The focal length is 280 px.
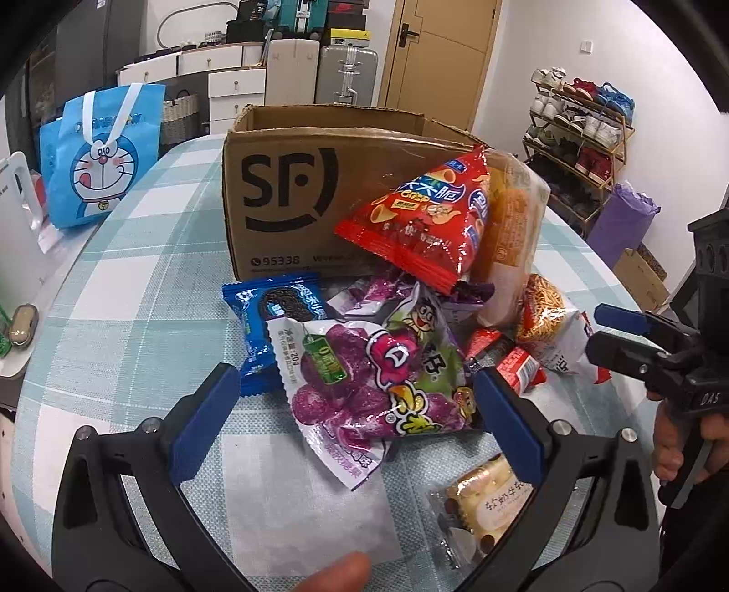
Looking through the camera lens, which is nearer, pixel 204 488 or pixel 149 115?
pixel 204 488

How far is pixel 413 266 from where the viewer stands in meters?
0.14

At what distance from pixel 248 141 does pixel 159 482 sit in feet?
0.52

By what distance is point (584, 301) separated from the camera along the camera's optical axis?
277mm

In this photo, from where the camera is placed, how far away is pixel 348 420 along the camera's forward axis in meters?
0.13

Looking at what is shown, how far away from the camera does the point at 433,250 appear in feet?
0.43

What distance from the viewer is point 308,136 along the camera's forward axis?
5.61 inches

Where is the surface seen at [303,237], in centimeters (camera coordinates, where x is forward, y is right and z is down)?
(19.0, -3.7, -3.4)

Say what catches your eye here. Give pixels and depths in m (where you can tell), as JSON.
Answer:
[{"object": "long orange pack", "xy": [510, 237], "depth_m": 0.169}, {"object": "blue cookie pack", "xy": [273, 318]}, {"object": "biscuit pack", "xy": [482, 506], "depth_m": 0.102}, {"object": "shoe rack", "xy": [579, 136]}, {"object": "open cardboard box", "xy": [291, 200], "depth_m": 0.168}, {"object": "blue cartoon tote", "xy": [100, 154]}]

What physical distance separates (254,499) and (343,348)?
0.10 meters

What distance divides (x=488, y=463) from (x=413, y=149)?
196 mm

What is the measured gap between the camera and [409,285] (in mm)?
153

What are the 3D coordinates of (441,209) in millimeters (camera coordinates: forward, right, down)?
(141, 45, -41)

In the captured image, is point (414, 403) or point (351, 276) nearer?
point (414, 403)

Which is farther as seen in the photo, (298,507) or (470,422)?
(470,422)

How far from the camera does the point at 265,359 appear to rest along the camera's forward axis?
0.14 meters

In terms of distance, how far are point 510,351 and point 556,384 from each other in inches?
3.00

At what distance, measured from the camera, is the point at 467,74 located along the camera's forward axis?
1918 mm
